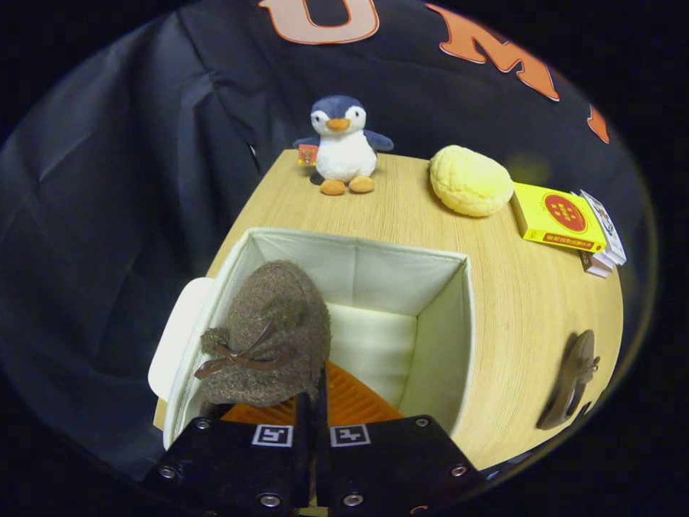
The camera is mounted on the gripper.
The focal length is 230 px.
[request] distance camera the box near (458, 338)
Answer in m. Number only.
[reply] 0.158
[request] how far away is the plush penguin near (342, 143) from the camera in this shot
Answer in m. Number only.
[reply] 0.397
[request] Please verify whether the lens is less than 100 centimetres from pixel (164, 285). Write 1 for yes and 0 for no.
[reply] 1
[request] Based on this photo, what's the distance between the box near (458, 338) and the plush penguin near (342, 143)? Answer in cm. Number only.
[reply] 40.8
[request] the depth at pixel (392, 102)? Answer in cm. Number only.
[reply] 49.9
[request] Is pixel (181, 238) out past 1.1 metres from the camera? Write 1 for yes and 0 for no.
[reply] 0
